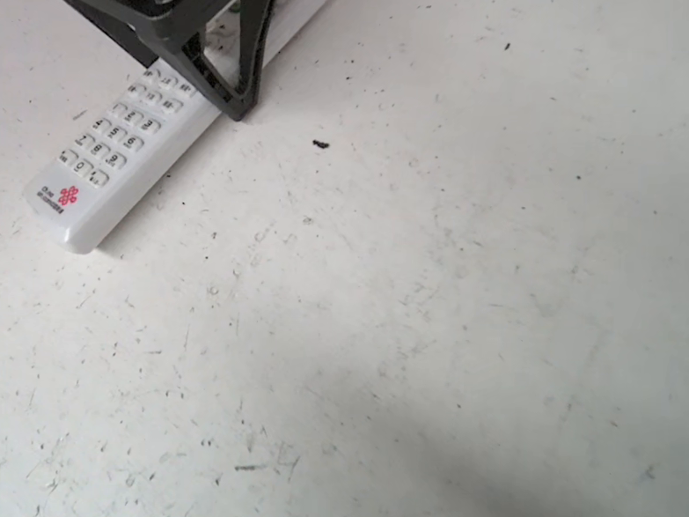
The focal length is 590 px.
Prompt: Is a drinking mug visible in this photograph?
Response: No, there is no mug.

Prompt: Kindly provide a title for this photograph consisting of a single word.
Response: Remote

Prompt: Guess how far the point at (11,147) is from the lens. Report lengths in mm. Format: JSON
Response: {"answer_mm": 279}

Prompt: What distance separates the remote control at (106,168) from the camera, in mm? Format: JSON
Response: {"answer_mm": 244}

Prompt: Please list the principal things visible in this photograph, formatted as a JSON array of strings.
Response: ["white remote control", "black gripper", "white surface with dark marks"]

